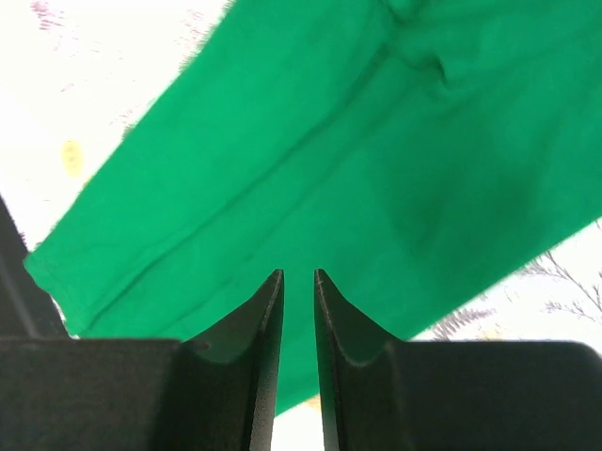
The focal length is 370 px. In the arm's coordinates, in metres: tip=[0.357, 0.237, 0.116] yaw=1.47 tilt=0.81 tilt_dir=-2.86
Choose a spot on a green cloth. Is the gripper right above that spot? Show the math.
Green cloth: pixel (404, 147)
Spot straight below the gripper: (355, 241)
Gap right in the image: about 0.029 m
Gap up in the image: about 0.058 m
Image right, in the arm's axes = (cos(yaw), sin(yaw)) = (cos(1.47), sin(1.47)) = (0.101, 0.995)
Image up, in the arm's axes = (-sin(yaw), cos(yaw)) = (-0.995, 0.101)
Move = gap right * image right + gap up * image up = 0.029 * (0.101, 0.995) + 0.058 * (-0.995, 0.101) = (-0.055, 0.035) m
Target = tip + move = (0.357, 0.237) + (-0.055, 0.035) = (0.302, 0.272) m
Length of the move = sqrt((-0.055)^2 + 0.035^2) = 0.065 m
Lined up (within 0.02 m)? 0.065 >= 0.02, so no
